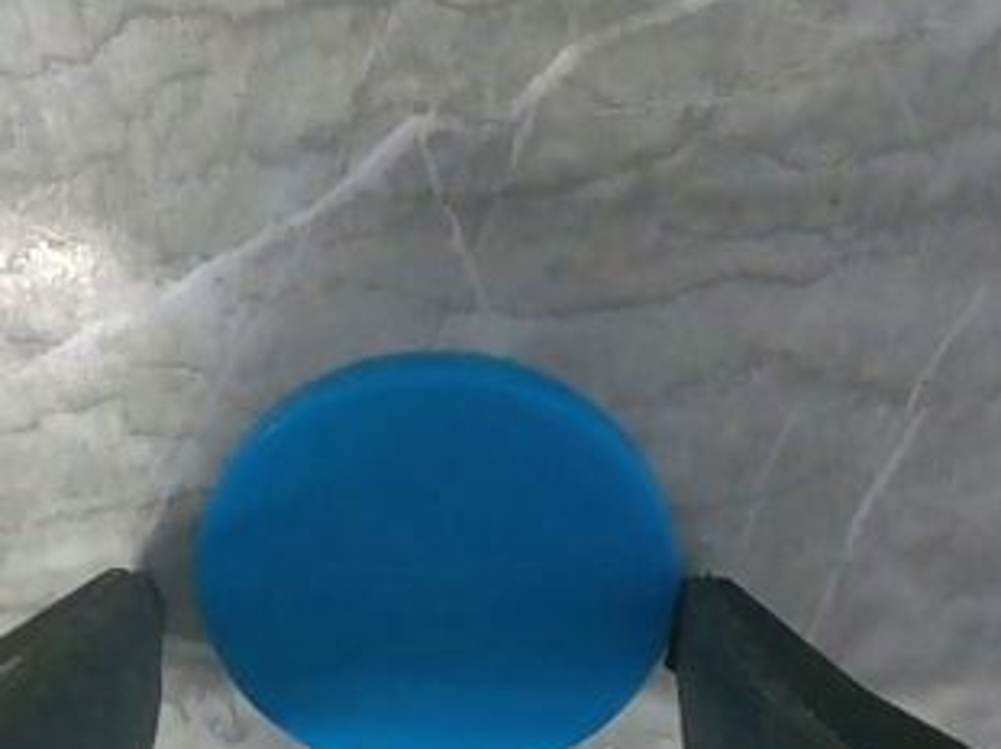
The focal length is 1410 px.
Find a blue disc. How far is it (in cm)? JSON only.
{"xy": [440, 563], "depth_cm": 14.2}
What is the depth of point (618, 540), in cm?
14.2
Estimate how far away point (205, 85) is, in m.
0.128
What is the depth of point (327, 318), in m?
0.138
